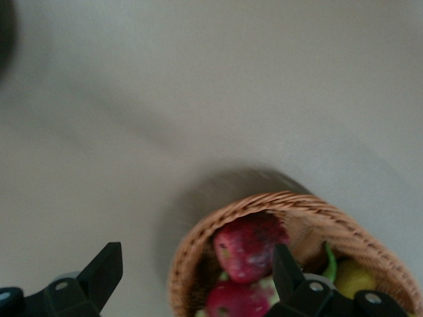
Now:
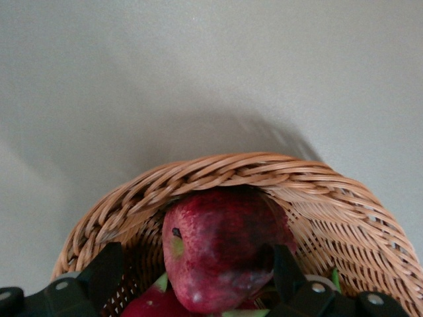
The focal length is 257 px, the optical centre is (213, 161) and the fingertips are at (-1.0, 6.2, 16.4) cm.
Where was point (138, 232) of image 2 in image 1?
[202, 252]
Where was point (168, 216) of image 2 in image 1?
[215, 239]
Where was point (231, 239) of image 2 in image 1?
[249, 241]
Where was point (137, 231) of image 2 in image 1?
[201, 252]
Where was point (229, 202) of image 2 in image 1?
[243, 224]
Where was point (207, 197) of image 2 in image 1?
[232, 224]
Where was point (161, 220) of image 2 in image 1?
[211, 242]
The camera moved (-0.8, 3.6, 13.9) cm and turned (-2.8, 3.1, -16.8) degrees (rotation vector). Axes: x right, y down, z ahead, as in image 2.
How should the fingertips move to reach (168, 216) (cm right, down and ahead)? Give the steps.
Match in image 1: (215, 239)
Lens distortion: small, but the point shifts too little to triangulate reliably
Depth by eye ≈ 16.1 cm
Right of the camera = (x - centre x) * depth / focal length = (168 - 213) * 16.1 / 257 = -2.8 cm
Down from the camera = (y - centre y) * depth / focal length = (216 - 161) * 16.1 / 257 = 3.4 cm
Offset = (right, down, depth) - fingertips = (-2.8, 3.4, 16.1) - (-1.0, 6.2, 16.4) = (-1.8, -2.8, -0.3) cm
Would closing now pinch that exact spot? no
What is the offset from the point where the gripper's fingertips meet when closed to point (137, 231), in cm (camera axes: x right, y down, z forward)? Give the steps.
Match in image 1: (201, 252)
Lens distortion: small, but the point shifts too little to triangulate reliably
Depth by eye ≈ 19.3 cm
Right of the camera = (x - centre x) * depth / focal length = (137 - 213) * 19.3 / 257 = -5.7 cm
Down from the camera = (y - centre y) * depth / focal length = (231 - 161) * 19.3 / 257 = 5.3 cm
Offset = (right, down, depth) - fingertips = (-5.7, 5.3, 19.3) - (-1.0, 6.2, 16.4) = (-4.7, -0.9, 2.9) cm
Would closing now pinch that exact spot? no
